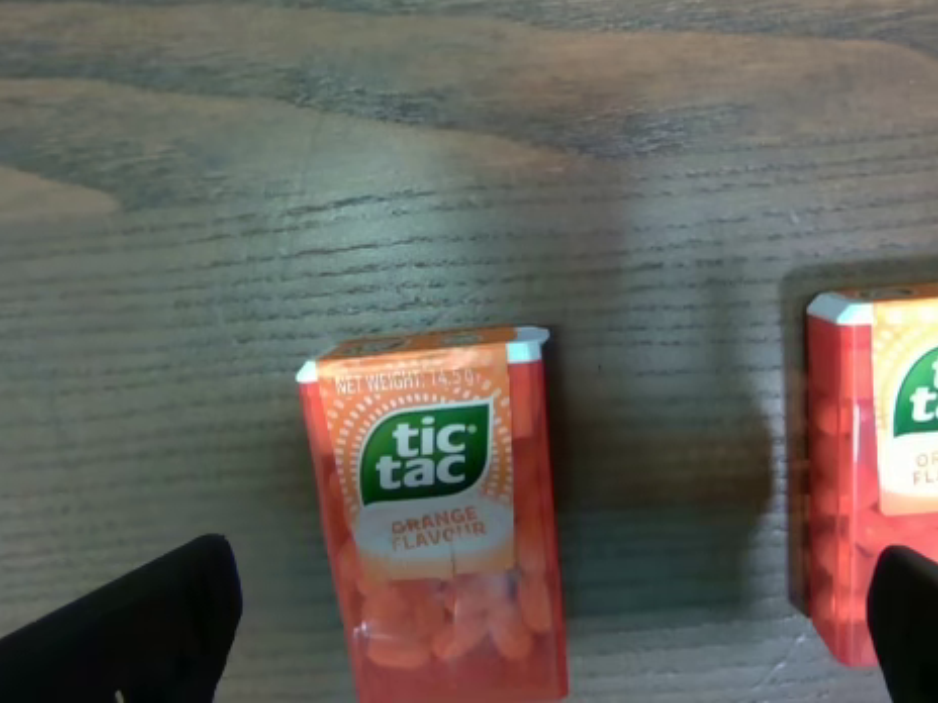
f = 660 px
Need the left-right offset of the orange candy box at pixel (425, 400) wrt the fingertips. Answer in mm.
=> left by 19 millimetres
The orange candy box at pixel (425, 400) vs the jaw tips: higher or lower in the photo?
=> higher
